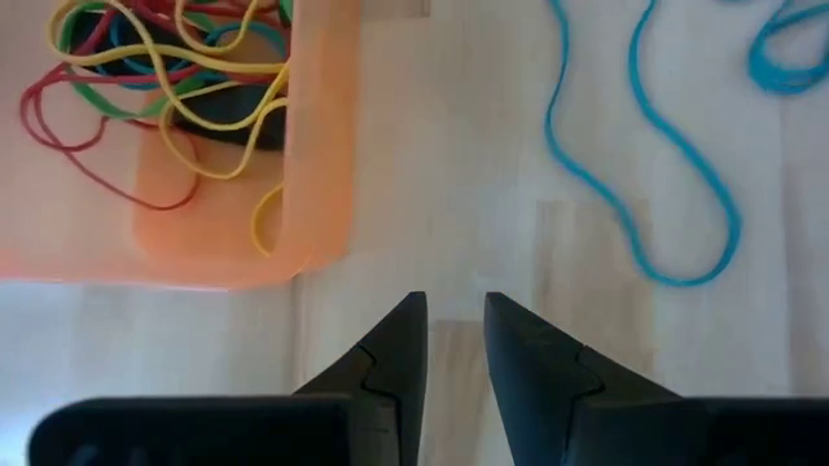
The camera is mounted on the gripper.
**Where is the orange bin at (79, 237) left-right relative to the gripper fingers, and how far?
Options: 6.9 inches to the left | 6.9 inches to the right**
6.9 inches to the left

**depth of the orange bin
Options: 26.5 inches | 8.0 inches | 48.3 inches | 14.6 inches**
8.0 inches

